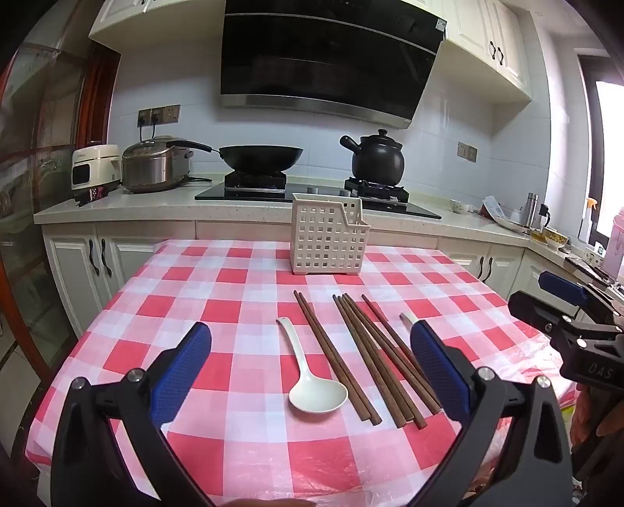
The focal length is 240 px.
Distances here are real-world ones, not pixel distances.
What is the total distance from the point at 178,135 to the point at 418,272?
1.19 meters

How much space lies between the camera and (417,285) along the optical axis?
0.47 m

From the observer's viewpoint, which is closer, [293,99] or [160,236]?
[160,236]

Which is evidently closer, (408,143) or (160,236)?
(160,236)

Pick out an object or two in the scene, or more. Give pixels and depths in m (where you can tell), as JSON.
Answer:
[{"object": "black clay pot", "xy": [376, 156], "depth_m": 0.793}, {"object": "red-and-white checked tablecloth", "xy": [218, 312], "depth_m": 0.329}, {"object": "white perforated utensil holder", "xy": [328, 238], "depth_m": 0.451}, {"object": "black wok", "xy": [259, 156], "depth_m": 0.713}, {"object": "white appliance", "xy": [96, 166]}, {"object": "white spoon", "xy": [312, 382], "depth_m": 0.227}]

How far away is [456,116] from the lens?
1.07 meters

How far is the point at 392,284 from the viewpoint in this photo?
0.46 metres

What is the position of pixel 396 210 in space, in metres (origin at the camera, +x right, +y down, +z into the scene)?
(0.268, -0.146, 0.717)

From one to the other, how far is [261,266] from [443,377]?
17.40 inches

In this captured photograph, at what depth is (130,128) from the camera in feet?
2.85

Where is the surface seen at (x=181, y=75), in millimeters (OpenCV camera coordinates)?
(-650, -911, 816)

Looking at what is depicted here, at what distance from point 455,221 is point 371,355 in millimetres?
703

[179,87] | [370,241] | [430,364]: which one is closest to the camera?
[430,364]

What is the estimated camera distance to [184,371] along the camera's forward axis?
7.8 centimetres

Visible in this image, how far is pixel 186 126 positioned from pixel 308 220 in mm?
979

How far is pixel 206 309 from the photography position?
330mm

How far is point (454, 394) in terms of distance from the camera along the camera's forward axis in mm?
63

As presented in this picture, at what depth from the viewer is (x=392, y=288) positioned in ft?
1.47
